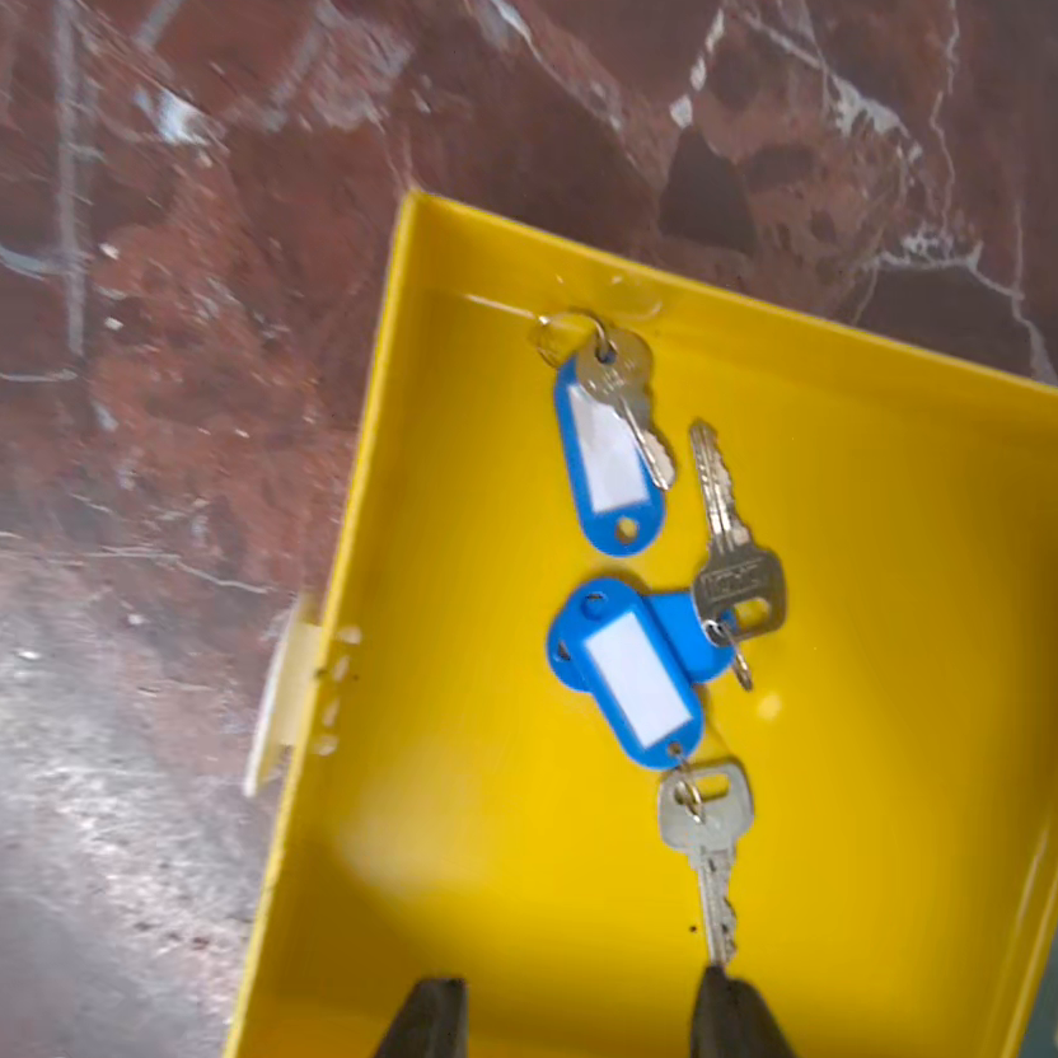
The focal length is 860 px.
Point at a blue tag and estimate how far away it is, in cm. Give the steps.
Position in the image: (617, 496)
Edges: (555, 381), (642, 550)
Apparent size = √((642 - 555)² + (550 - 381)²) = 190 px
Real size ≈ 4.5 cm
Depth = focal length · real size / apparent size = 860 · 4.5 / 190 = 20.4 cm
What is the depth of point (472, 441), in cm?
21.4
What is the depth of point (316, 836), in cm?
21.7
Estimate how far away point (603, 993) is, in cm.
22.7
